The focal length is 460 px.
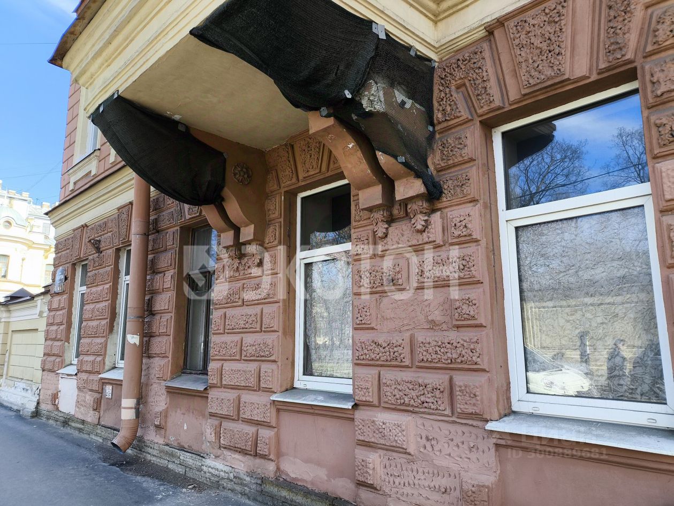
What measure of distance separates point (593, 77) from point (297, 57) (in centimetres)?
180

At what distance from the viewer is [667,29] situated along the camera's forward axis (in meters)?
2.52

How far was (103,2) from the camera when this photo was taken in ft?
14.1

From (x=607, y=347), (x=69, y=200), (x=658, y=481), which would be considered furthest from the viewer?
(x=69, y=200)

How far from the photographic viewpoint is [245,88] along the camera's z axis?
3777 millimetres

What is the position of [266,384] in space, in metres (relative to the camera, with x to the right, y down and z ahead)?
(-0.66, 1.24, 4.33)

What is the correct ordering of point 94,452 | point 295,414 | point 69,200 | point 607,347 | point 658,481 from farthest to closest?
1. point 69,200
2. point 94,452
3. point 295,414
4. point 607,347
5. point 658,481

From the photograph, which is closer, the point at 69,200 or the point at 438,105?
the point at 438,105

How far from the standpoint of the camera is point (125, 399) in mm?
5680

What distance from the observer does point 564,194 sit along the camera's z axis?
2984 millimetres

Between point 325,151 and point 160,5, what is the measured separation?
174 cm

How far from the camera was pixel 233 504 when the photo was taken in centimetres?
423

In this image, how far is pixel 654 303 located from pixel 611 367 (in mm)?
434

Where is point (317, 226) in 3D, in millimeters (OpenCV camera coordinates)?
(-190, -259, 4547)

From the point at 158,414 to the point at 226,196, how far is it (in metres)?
2.91

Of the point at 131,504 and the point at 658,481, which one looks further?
the point at 131,504

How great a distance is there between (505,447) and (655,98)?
2.16 meters

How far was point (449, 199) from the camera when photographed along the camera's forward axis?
325cm

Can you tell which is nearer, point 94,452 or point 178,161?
point 178,161

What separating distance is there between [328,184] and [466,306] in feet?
6.41

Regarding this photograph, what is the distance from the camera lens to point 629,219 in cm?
270

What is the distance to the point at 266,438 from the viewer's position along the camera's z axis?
4.22 meters

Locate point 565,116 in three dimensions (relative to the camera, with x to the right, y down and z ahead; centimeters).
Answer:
(153, -91, 307)
